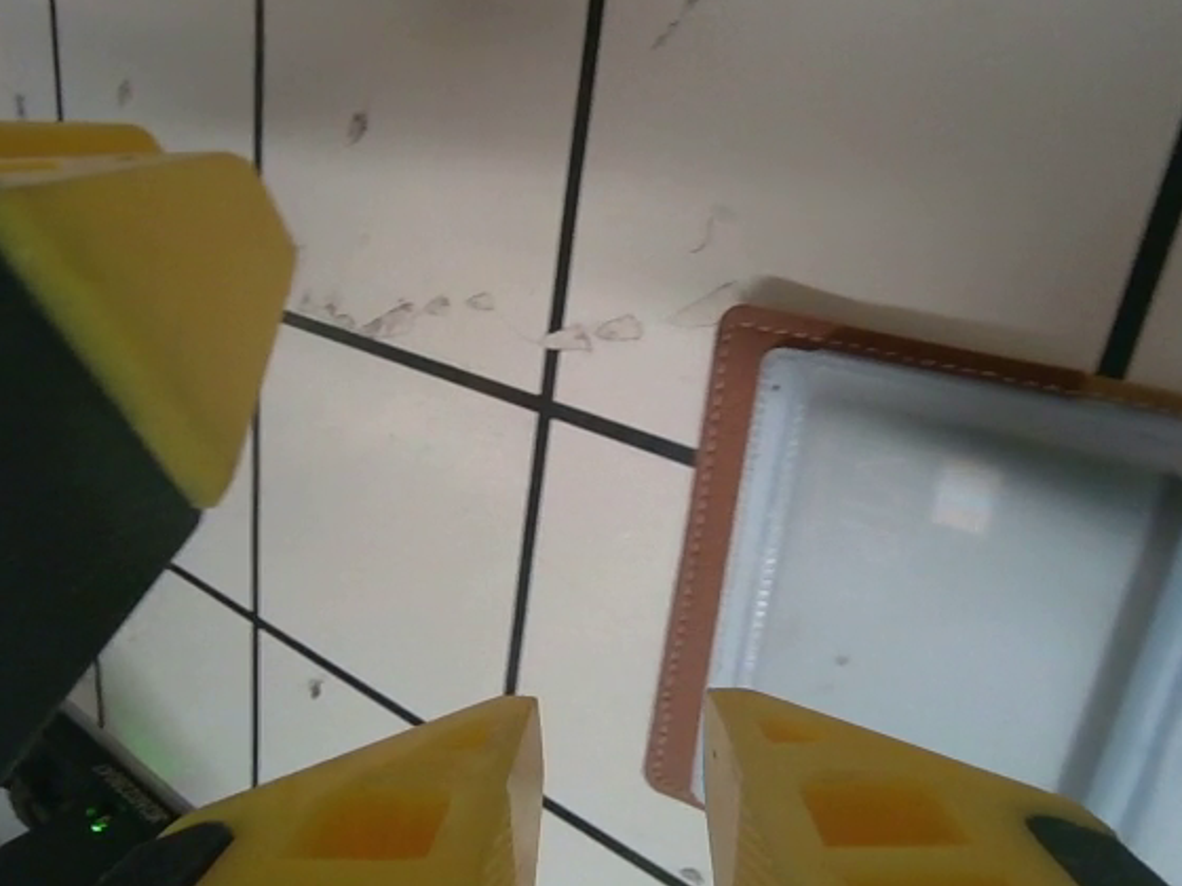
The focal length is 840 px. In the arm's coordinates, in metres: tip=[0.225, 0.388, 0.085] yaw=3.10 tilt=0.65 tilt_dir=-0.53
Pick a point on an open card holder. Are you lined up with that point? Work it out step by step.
Open card holder: at (942, 549)
Where the gripper would land if lowered straight down: (819, 572)
Error right in the image ≈ 0.020 m
Error up in the image ≈ 0.007 m
Image right, in the arm's axes = (cos(yaw), sin(yaw)) = (cos(3.10), sin(3.10)) = (-0.999, 0.042)
Image up, in the arm's axes = (-sin(yaw), cos(yaw)) = (-0.042, -0.999)
Move = error right * image right + error up * image up = 0.020 * (-0.999, 0.042) + 0.007 * (-0.042, -0.999) = (-0.020, -0.006) m
Goal = tip + move = (0.225, 0.388) + (-0.020, -0.006) = (0.205, 0.382) m
Distance to move = sqrt((-0.020)^2 + (-0.006)^2) = 0.021 m
Lined up (within 0.02 m)? 0.021 >= 0.02, so no
